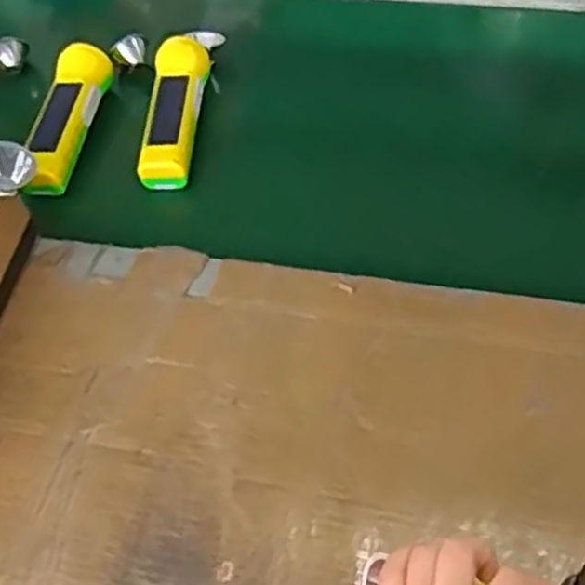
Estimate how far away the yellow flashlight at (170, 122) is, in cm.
69.6
